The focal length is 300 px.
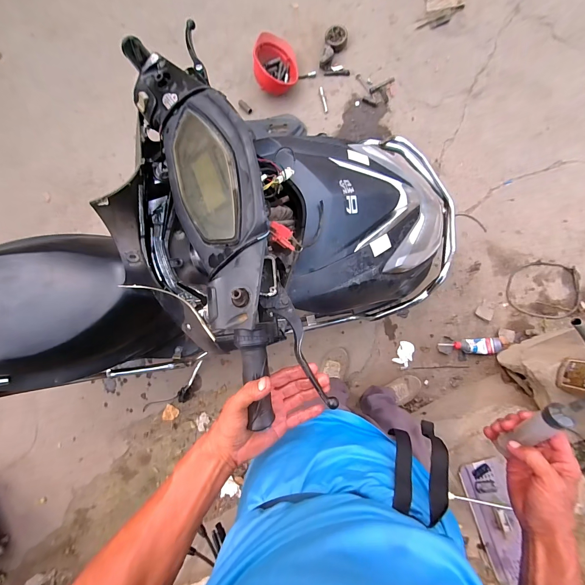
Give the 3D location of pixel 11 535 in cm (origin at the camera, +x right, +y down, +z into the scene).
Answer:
(-139.3, 120.6, 149.1)

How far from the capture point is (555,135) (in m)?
1.256

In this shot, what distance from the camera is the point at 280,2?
1.472m

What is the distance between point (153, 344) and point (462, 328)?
4.080 ft

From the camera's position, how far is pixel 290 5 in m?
1.464

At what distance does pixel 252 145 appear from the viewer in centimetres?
35.2

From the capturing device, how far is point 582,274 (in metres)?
1.253

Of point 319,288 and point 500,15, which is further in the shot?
point 500,15

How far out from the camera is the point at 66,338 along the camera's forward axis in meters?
0.737

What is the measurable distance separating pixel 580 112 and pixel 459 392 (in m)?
1.268

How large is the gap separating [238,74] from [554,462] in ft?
5.923

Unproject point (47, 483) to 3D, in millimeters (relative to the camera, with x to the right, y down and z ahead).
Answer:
(-1231, 961, 1515)

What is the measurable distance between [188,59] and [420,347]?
6.056 ft

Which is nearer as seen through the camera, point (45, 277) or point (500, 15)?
point (45, 277)

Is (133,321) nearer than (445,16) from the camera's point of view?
Yes

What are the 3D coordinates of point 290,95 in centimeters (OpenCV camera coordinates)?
(-1.0, -95.8, 146.2)

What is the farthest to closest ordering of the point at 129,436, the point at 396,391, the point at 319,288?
1. the point at 129,436
2. the point at 396,391
3. the point at 319,288

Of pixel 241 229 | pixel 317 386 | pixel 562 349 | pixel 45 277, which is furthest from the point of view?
pixel 562 349

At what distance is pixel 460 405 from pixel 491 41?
1567mm

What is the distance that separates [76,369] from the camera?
0.872 metres

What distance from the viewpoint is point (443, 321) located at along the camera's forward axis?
1.324m

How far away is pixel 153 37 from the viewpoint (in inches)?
60.97

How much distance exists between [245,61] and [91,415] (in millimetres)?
1939
